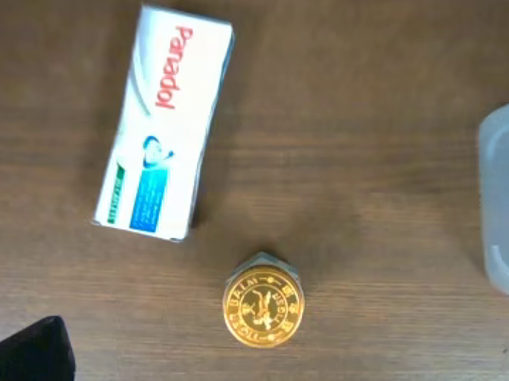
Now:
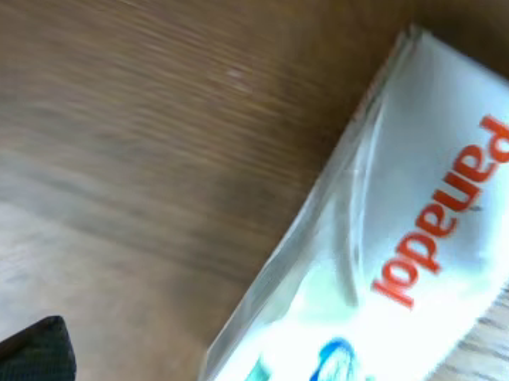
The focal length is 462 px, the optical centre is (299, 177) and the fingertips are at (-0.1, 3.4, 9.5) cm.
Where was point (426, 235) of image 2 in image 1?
[169, 76]
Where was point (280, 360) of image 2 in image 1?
[127, 158]
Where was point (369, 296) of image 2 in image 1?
[155, 109]
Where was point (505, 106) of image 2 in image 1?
[182, 20]
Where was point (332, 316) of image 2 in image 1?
[143, 125]
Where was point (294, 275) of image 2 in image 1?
[123, 115]
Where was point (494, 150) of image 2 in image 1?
[183, 36]
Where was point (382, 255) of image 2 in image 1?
[155, 90]
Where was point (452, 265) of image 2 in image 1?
[185, 85]
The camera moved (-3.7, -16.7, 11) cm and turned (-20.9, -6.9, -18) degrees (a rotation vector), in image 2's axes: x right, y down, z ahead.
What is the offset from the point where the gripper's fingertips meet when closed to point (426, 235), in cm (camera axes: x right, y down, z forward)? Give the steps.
In image 1: (169, 76)
Lens distortion: small
With the camera's turn undone = (169, 76) rotated by (20.9, 6.9, 18) degrees = (281, -153)
Shift in y = -153 − 235 = -388 px
Pixels from centre = -153 − 177 = -330 px
Depth = (focal length × move down − pixels from centre × move ahead) / shift = (462 × (-16.7) − (-330) × 11) / (-388) = (-7715.4 − (-3630)) / (-388) = -4085.4 / (-388) = 10.5 cm
Right of the camera = (x − centre x) × depth / focal length = (426 − 299) × 10.5 / 462 = 2.9 cm
Down from the camera = (y − centre y) × depth / focal length = (235 − 177) × 10.5 / 462 = 1.3 cm
Offset = (right, down, depth) − fingertips = (2.9, 1.3, 10.5) − (-0.1, 3.4, 9.5) = (3.0, -2.1, 1.0) cm
Is that point where the fingertips would close? no
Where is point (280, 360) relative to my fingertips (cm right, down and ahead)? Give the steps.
In image 1: (127, 158)
Lens distortion: small
With the camera's turn undone = (127, 158) rotated by (20.9, 6.9, 18) degrees = (216, -64)
Shift in y = -64 − 360 = -424 px
Pixels from centre = -64 − 177 = -241 px
Depth = (focal length × move down − pixels from centre × move ahead) / shift = (462 × (-16.7) − (-241) × 11) / (-424) = (-7715.4 − (-2651)) / (-424) = -5064.4 / (-424) = 11.9 cm
Right of the camera = (x − centre x) × depth / focal length = (280 − 299) × 11.9 / 462 = -0.5 cm
Down from the camera = (y − centre y) × depth / focal length = (360 − 177) × 11.9 / 462 = 4.7 cm
Offset = (right, down, depth) − fingertips = (-0.5, 4.7, 11.9) − (-0.1, 3.4, 9.5) = (-0.4, 1.3, 2.4) cm
Is that point where the fingertips would close? no
